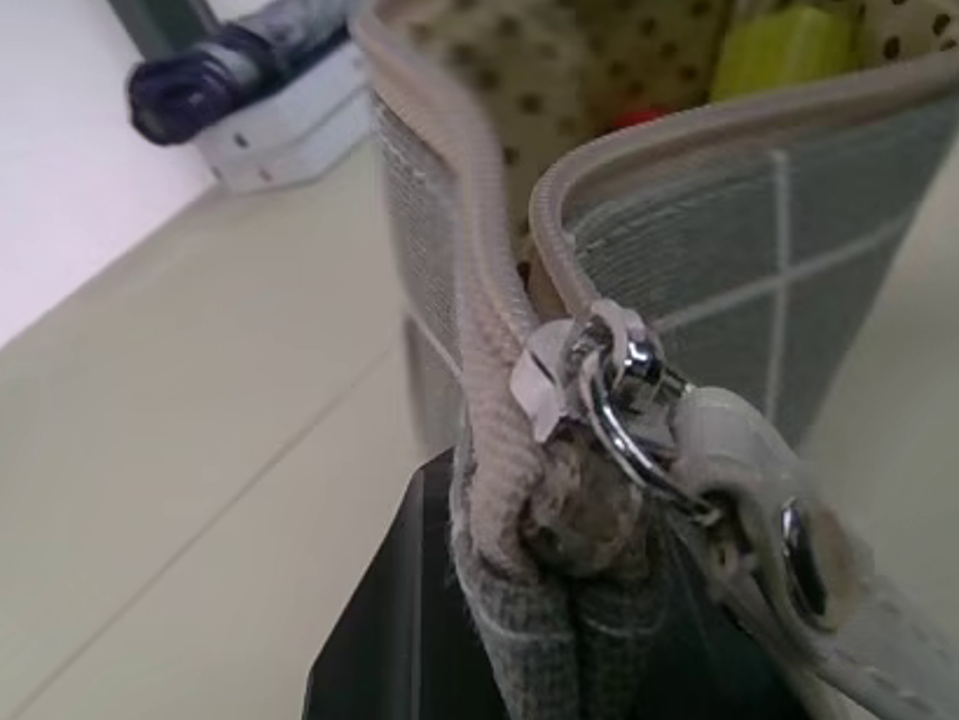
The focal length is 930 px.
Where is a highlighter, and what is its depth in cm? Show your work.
Pixel: (782, 50)
Opposite edges: (719, 60), (851, 32)
Apparent size = √((851 − 719)² + (60 − 32)²) = 135 px
Actual size ≈ 2.4 cm
Depth = focal length × actual size / apparent size = 930 × 2.4 / 135 = 16.5 cm
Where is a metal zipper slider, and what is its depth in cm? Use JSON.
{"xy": [578, 400], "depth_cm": 6.0}
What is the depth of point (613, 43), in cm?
17.3
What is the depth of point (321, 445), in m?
0.299
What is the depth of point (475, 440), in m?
0.065
